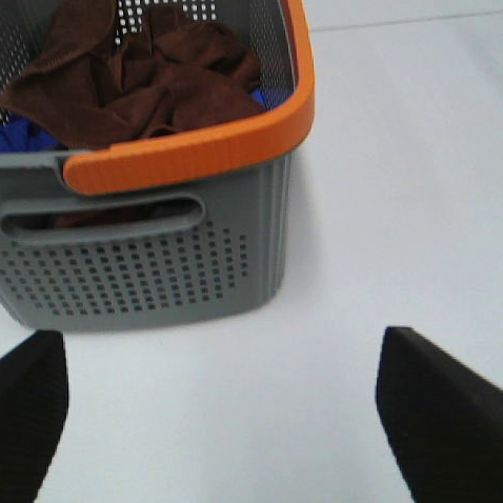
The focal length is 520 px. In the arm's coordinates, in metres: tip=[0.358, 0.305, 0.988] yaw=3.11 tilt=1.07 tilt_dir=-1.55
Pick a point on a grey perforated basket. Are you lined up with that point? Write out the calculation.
Grey perforated basket: pixel (203, 262)
Going straight down, the gripper lands: below the picture
Error right in the picture ≈ -0.024 m
Error up in the picture ≈ 0.161 m
Picture right, in the arm's axes = (cos(yaw), sin(yaw)) = (cos(3.11), sin(3.11)) = (-1.000, 0.032)
Picture up, in the arm's axes = (-sin(yaw), cos(yaw)) = (-0.032, -1.000)
Move = error right · picture right + error up · picture up = -0.024 · (-1.000, 0.032) + 0.161 · (-0.032, -1.000) = (0.019, -0.162) m
Goal = tip + move = (0.358, 0.305) + (0.019, -0.162) = (0.377, 0.143) m
Length of the move = √(0.019² + (-0.162)²) = 0.163 m
Lined up (within 0.02 m)? 0.163 ≥ 0.02, so no
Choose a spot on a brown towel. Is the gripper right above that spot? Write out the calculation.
Brown towel: pixel (182, 74)
Going straight down, the gripper lands: below the picture
Error right in the picture ≈ -0.048 m
Error up in the picture ≈ 0.373 m
Picture right, in the arm's axes = (cos(yaw), sin(yaw)) = (cos(3.11), sin(3.11)) = (-1.000, 0.032)
Picture up, in the arm's axes = (-sin(yaw), cos(yaw)) = (-0.032, -1.000)
Move = error right · picture right + error up · picture up = -0.048 · (-1.000, 0.032) + 0.373 · (-0.032, -1.000) = (0.036, -0.375) m
Goal = tip + move = (0.358, 0.305) + (0.036, -0.375) = (0.394, -0.070) m
Length of the move = √(0.036² + (-0.375)²) = 0.377 m
Lined up (within 0.02 m)? 0.377 ≥ 0.02, so no
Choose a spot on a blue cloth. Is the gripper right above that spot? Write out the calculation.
Blue cloth: pixel (18, 136)
Going straight down, the gripper lands: below the picture
Error right in the picture ≈ -0.190 m
Error up in the picture ≈ 0.303 m
Picture right, in the arm's axes = (cos(yaw), sin(yaw)) = (cos(3.11), sin(3.11)) = (-1.000, 0.032)
Picture up, in the arm's axes = (-sin(yaw), cos(yaw)) = (-0.032, -1.000)
Move = error right · picture right + error up · picture up = -0.190 · (-1.000, 0.032) + 0.303 · (-0.032, -1.000) = (0.180, -0.309) m
Goal = tip + move = (0.358, 0.305) + (0.180, -0.309) = (0.538, -0.004) m
Length of the move = √(0.180² + (-0.309)²) = 0.358 m
Lined up (within 0.02 m)? 0.358 ≥ 0.02, so no
